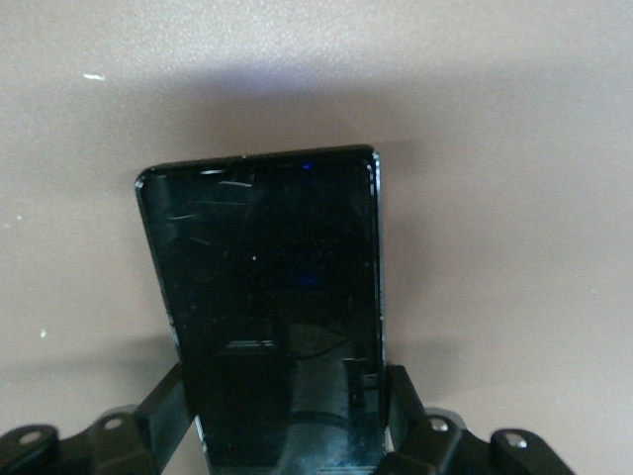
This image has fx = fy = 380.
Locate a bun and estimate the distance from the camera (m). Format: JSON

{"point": null, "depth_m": null}

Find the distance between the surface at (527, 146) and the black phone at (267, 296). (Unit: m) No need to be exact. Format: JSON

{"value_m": 0.09}

